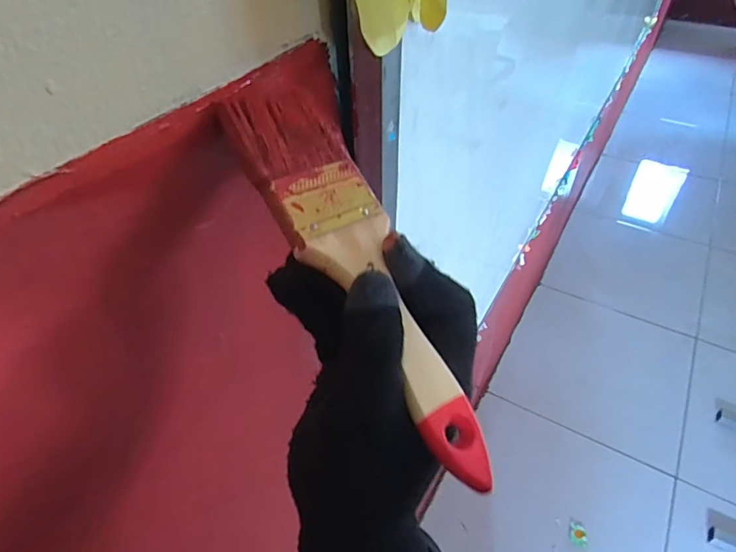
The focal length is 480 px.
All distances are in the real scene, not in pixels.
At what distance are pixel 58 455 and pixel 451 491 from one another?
4.241 ft

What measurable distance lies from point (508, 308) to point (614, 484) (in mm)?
619

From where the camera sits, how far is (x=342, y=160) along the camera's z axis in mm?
221

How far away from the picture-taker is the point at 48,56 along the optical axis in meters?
0.149

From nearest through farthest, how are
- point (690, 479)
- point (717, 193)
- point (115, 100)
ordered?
point (115, 100), point (690, 479), point (717, 193)

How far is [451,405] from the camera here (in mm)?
190

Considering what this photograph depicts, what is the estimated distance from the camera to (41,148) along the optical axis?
157mm

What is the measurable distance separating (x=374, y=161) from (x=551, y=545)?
4.358 ft

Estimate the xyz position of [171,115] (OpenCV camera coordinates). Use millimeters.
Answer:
(-80, -65, 194)

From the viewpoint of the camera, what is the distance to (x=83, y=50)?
157mm

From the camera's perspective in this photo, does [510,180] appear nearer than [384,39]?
No

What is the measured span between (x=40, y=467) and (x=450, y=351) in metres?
0.176

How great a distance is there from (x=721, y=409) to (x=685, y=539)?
1.444 feet

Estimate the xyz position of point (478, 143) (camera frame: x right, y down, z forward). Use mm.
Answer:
(285, -341, 1230)

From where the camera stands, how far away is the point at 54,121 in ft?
0.515

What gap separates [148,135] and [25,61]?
4.8 centimetres

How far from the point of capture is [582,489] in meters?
1.346

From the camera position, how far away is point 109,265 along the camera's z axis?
19.4 centimetres

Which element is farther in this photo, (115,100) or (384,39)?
(384,39)

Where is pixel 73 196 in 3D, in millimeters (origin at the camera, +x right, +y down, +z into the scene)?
(-105, -29, 170)

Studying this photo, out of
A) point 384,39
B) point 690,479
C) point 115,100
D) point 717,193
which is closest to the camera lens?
point 115,100

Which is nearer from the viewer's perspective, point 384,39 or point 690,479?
point 384,39

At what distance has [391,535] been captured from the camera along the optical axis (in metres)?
0.214
